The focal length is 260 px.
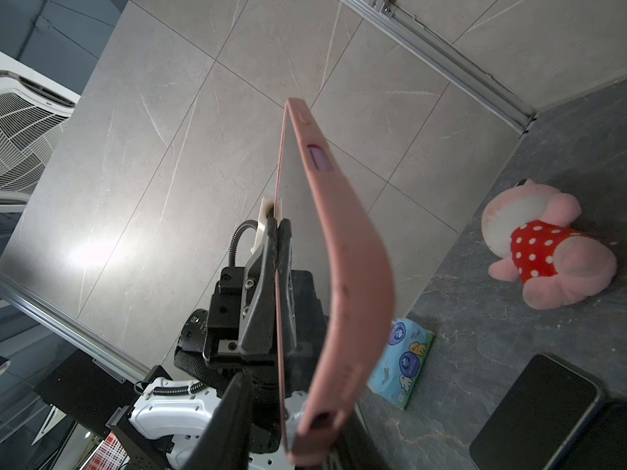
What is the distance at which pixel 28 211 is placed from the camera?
606mm

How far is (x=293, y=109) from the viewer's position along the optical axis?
10.7cm

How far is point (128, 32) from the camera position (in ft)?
1.970

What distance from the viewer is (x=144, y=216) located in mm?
631

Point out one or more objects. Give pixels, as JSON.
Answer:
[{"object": "pink phone case", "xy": [348, 264]}]

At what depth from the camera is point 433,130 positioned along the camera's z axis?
0.680 m

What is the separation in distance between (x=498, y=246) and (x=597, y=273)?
110 millimetres

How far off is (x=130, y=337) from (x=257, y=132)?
1.961 feet

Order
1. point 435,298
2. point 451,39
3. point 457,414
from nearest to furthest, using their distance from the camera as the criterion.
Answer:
point 457,414
point 435,298
point 451,39

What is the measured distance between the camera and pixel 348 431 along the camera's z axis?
0.065m

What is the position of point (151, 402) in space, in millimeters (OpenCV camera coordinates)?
(-218, 208, 329)

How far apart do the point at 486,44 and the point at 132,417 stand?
88.0 cm

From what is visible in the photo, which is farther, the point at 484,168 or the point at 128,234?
the point at 484,168

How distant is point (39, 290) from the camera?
622 millimetres

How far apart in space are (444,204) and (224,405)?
721 mm

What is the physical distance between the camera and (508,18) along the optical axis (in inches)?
20.49

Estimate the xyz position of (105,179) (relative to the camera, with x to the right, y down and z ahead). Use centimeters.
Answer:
(-53.1, -13.2, 61.7)
